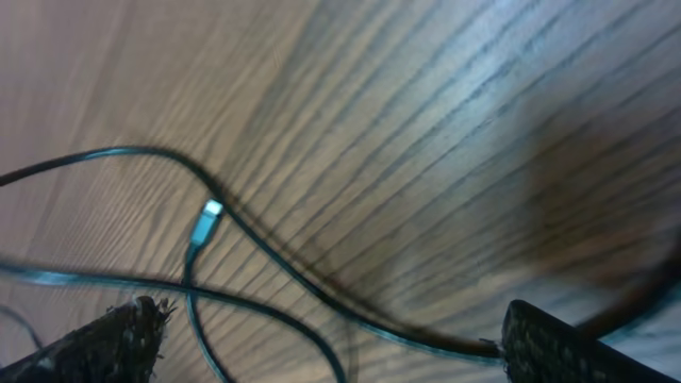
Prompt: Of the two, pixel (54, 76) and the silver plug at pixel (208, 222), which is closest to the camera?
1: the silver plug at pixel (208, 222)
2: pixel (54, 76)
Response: 1

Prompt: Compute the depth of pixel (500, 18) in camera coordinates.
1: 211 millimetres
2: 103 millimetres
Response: 2

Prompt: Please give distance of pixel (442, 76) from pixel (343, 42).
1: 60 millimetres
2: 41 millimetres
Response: 2

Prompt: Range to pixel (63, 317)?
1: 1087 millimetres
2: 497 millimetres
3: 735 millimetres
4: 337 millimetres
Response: 4

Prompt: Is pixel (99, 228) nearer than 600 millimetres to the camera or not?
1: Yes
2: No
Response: 1

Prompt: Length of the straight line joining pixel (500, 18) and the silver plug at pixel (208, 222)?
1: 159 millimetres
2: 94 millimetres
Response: 1

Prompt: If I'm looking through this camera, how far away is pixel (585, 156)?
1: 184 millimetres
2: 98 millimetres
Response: 2

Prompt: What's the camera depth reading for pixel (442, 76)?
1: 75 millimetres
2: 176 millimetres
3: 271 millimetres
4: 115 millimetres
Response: 4

